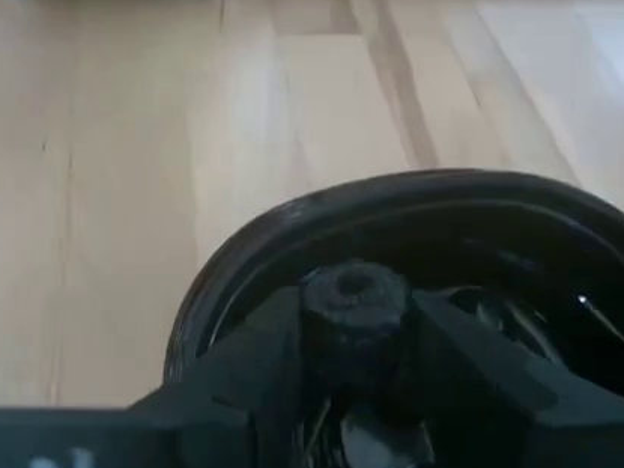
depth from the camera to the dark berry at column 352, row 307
9.7 centimetres.
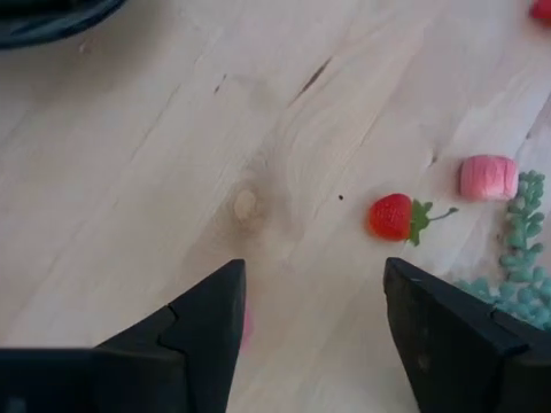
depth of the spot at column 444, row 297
7.5 centimetres.
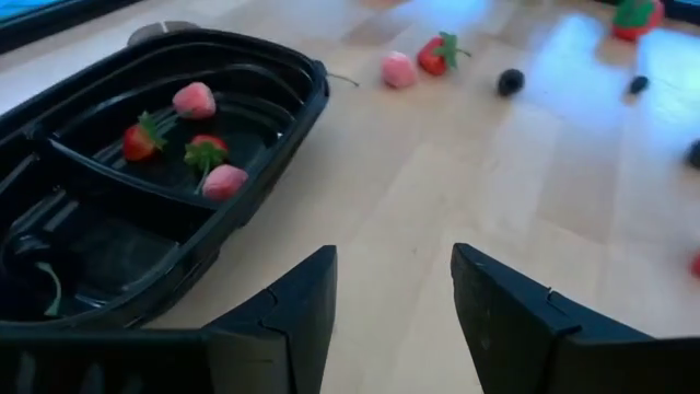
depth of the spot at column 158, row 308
14.8 centimetres.
